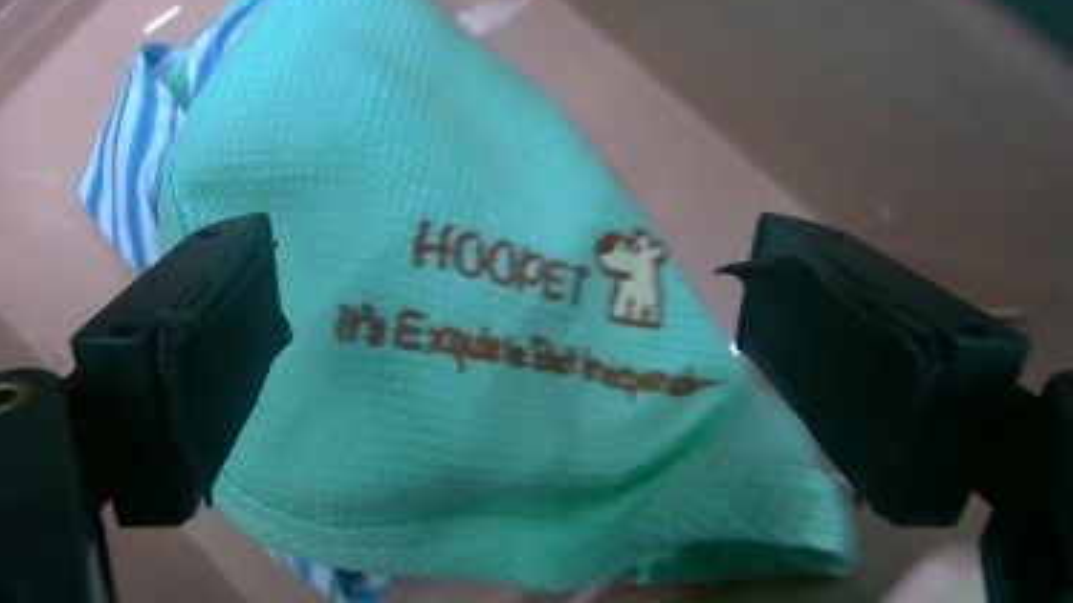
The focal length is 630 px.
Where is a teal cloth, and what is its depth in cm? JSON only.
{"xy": [517, 429], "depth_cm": 12.5}
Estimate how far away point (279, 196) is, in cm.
12.5
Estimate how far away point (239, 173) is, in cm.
12.8
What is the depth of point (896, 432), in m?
0.069
